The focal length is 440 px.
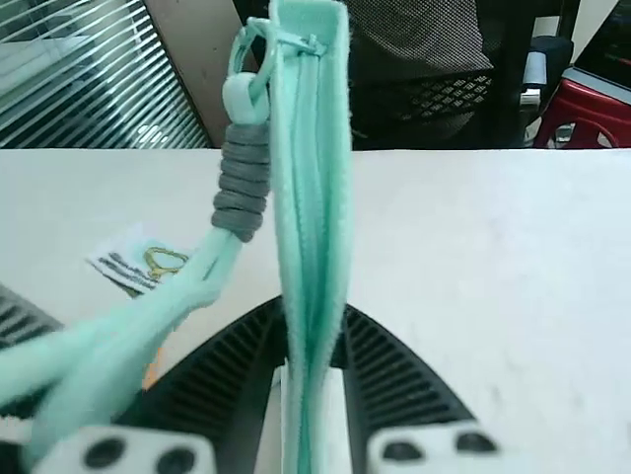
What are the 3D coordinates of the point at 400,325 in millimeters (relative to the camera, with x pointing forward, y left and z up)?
(329, -55, -65)

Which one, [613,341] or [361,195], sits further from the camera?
[361,195]

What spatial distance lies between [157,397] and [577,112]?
132.5 cm

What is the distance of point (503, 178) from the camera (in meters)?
0.442

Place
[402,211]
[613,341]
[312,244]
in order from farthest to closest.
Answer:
[402,211] > [613,341] > [312,244]

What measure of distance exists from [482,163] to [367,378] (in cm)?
41.1

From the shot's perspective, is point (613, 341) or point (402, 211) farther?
point (402, 211)

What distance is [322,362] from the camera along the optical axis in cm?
12.1

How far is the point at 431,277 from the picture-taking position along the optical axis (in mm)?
359

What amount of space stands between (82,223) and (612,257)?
0.491 meters

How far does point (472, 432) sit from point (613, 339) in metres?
0.284

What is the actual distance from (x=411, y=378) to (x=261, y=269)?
11.72 inches

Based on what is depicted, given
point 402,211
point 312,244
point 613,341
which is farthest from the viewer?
point 402,211

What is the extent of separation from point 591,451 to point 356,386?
23.3cm

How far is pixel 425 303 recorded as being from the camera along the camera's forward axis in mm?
341

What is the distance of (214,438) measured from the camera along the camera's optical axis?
0.261 feet

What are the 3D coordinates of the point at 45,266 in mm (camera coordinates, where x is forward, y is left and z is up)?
(417, 261, -27)

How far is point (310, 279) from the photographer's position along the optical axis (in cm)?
12.2

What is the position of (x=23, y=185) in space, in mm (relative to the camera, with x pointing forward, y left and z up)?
(525, 357, 61)

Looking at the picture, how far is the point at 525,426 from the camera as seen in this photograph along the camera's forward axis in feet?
0.880

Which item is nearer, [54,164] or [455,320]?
[455,320]

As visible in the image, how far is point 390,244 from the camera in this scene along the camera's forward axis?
0.391 m

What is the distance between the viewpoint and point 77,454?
7.0 cm
